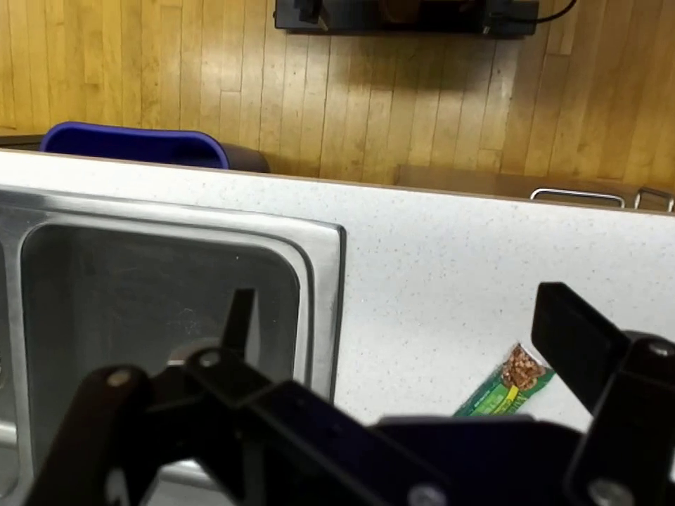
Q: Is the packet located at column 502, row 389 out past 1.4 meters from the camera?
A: no
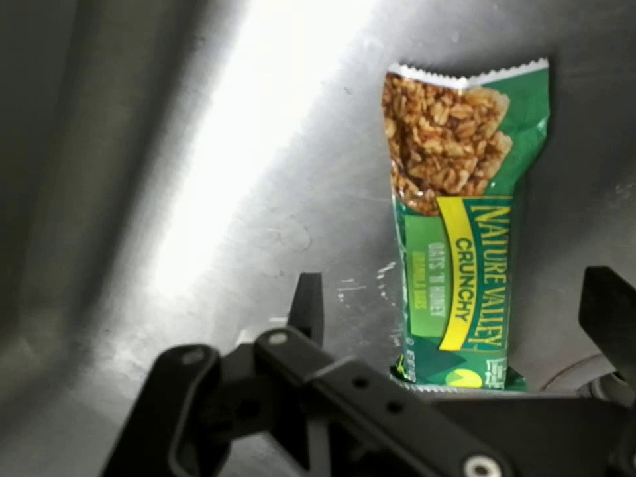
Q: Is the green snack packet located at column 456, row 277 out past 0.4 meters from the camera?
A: no
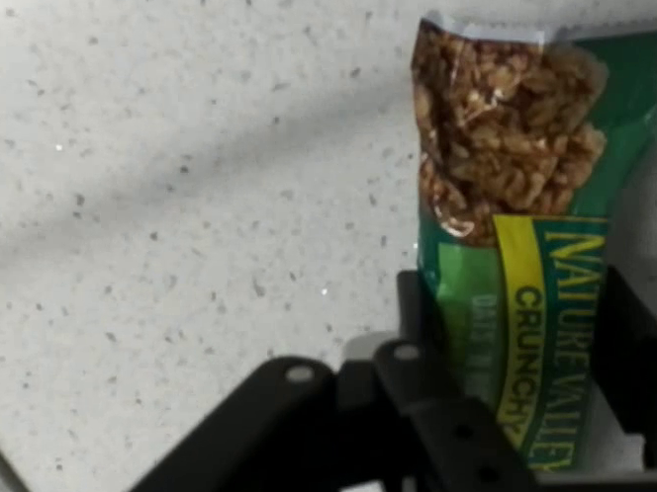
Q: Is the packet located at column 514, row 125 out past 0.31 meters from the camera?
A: no
